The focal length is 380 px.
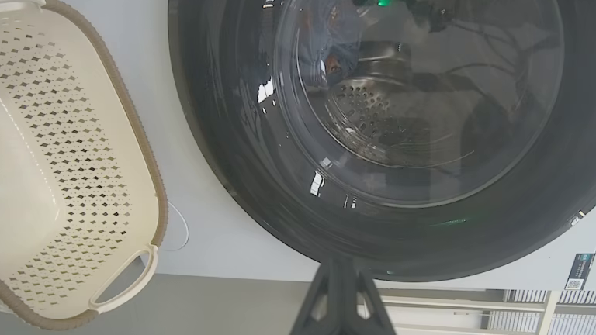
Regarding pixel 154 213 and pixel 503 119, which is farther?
pixel 154 213

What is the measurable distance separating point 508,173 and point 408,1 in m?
0.208

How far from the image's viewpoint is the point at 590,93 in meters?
0.326

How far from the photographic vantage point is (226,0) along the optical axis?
1.238 feet

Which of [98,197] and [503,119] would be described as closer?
[503,119]

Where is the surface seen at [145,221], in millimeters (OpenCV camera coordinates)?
(-191, 70, 510)

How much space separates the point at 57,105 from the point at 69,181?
0.321 feet

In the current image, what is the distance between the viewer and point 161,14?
1.407ft

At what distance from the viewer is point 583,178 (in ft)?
1.141

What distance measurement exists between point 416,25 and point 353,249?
256 mm

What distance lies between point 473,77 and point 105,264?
17.89 inches

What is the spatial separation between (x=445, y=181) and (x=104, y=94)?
1.303ft

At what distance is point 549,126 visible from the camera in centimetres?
36.0

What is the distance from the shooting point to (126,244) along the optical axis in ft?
1.608

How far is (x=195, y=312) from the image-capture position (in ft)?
2.643

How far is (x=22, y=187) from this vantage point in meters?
0.490

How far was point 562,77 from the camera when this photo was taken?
34.7 centimetres

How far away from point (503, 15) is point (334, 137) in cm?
21.7

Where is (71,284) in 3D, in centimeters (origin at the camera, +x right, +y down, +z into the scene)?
(-24.1, 12.6, 43.2)

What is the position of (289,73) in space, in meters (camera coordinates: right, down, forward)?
(-0.009, -0.103, 0.440)

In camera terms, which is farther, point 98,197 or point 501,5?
point 98,197
